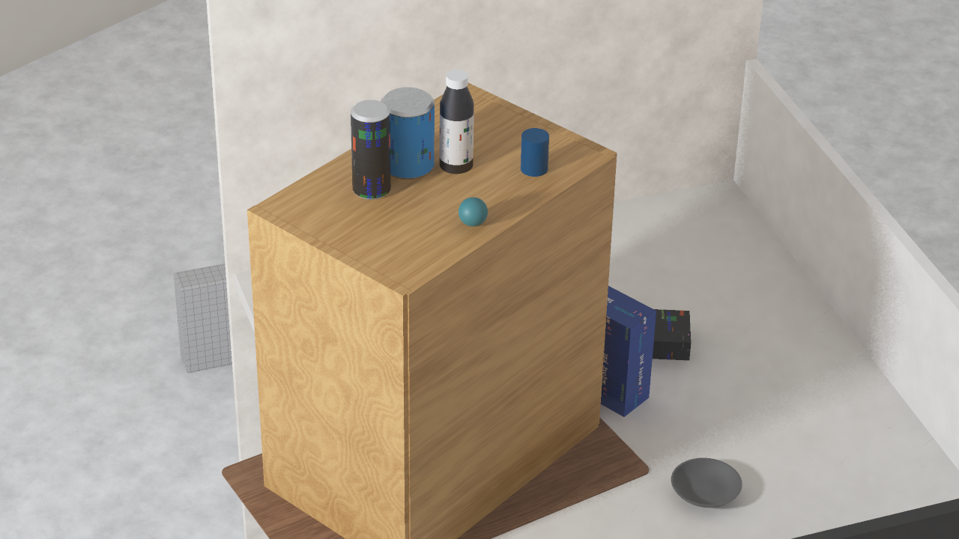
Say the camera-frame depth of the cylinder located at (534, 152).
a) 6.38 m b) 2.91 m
b)
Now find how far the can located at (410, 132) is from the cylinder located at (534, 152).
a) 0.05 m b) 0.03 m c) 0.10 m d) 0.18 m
d)
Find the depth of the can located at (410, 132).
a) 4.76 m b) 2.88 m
b)
